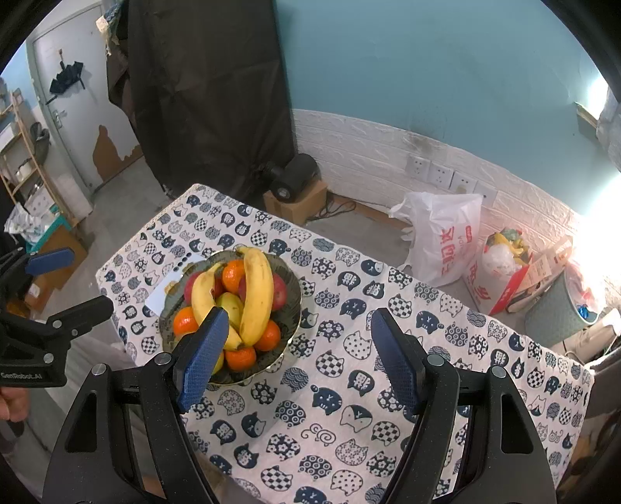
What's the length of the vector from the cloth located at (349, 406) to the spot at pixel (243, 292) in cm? Approximately 22.6 centimetres
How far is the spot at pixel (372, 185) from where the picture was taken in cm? Approximately 91.8 centimetres
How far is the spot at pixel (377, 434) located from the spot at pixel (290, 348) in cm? Approximately 18.4 centimetres
